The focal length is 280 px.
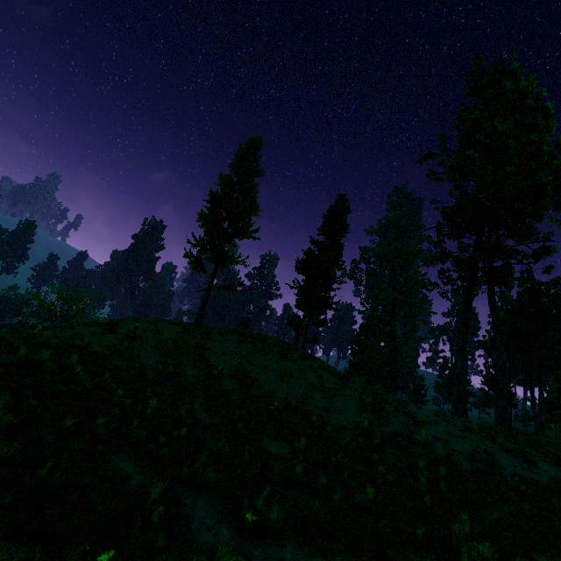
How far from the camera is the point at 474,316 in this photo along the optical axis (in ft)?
252

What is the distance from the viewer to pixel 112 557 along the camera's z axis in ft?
9.98

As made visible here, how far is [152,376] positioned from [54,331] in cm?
528

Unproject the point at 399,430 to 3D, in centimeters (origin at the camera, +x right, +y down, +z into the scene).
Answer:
(502, 635, 1185)

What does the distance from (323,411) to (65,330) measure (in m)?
12.7

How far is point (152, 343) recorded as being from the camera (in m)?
14.2

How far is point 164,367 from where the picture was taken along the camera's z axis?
12312mm

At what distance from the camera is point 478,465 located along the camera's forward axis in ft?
35.2

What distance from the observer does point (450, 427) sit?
14758 mm

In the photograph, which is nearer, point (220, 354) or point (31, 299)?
point (220, 354)

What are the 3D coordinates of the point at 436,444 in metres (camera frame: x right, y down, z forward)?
(6.70, 7.08, 12.09)

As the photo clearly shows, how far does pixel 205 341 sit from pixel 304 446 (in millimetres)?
8502

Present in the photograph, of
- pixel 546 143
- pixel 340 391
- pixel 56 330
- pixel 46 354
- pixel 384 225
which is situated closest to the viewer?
pixel 46 354

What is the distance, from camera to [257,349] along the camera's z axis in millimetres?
17469

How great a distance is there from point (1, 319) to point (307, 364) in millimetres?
95429

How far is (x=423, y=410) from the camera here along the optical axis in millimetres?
17594

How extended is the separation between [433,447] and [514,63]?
41.3m

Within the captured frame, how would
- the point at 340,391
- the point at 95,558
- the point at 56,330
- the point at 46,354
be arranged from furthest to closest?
the point at 340,391 → the point at 56,330 → the point at 46,354 → the point at 95,558

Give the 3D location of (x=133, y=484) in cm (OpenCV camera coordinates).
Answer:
(-232, 323, 444)

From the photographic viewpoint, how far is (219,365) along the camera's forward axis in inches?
573

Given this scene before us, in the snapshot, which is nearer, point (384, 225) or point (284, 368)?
point (284, 368)

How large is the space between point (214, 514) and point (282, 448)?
5813 millimetres

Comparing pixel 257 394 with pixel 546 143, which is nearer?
pixel 257 394
